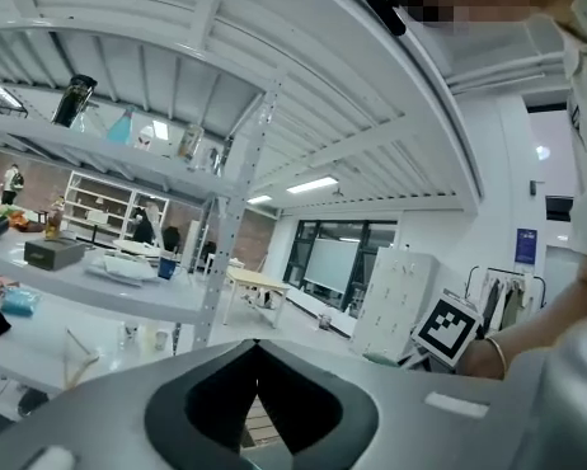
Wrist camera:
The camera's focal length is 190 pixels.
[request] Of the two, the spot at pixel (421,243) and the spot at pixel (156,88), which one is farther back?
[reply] spot at pixel (421,243)
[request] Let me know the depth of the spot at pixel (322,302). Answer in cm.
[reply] 449
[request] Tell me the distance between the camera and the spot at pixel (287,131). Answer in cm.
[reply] 248
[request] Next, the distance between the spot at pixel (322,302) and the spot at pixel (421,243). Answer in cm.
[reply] 252
